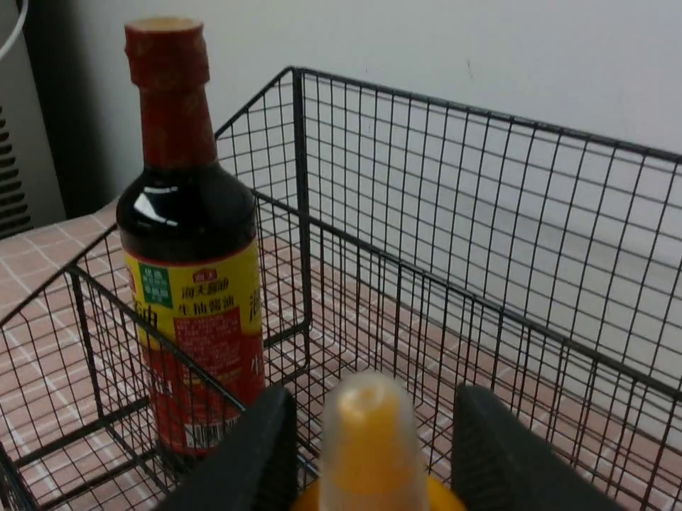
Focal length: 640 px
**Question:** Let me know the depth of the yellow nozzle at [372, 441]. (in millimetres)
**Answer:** 95 millimetres

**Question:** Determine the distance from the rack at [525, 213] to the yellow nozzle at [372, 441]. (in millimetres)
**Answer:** 416 millimetres

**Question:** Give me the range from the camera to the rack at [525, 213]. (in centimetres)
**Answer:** 48.4 centimetres

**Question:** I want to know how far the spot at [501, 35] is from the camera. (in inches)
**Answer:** 17.9 inches

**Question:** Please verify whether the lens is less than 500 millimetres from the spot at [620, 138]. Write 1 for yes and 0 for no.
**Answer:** 1

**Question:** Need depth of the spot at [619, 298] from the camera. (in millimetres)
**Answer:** 448 millimetres

